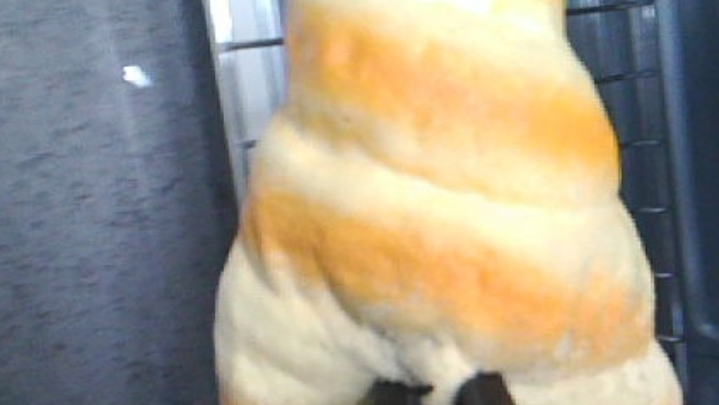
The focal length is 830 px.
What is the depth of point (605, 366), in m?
0.121
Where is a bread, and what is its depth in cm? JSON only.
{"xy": [436, 234], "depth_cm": 10.9}
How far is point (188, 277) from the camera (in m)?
0.268
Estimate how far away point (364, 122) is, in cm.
11.1
